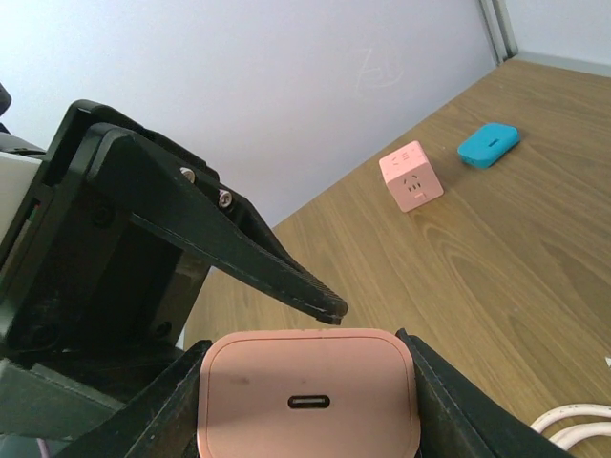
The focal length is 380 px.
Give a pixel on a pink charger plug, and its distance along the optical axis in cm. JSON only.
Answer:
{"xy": [306, 396], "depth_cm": 7.3}

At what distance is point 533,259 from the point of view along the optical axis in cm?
36.0

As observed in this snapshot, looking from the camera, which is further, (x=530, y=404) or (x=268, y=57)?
(x=268, y=57)

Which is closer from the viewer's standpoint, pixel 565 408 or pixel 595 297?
pixel 565 408

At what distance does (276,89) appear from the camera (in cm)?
61.9

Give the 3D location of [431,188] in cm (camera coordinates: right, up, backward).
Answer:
(16.2, 5.4, -48.3)

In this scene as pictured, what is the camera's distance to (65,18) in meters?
0.512

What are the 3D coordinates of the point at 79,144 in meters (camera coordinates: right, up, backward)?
(-0.074, 0.028, -0.121)

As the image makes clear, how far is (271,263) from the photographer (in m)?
0.098

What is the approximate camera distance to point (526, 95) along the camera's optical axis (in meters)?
0.526

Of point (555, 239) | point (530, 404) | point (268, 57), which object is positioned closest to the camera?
point (530, 404)

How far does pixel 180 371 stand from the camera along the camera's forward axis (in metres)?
0.072

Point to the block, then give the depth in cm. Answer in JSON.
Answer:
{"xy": [488, 144], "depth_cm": 48.0}

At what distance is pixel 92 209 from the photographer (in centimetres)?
11.2

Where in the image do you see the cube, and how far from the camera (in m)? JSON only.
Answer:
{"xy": [411, 176], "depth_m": 0.472}

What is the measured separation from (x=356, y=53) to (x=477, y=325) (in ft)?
1.548

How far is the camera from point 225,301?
621 millimetres

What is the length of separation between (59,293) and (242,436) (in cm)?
7.8

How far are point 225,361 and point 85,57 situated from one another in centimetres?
62.5

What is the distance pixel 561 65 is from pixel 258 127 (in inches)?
18.52
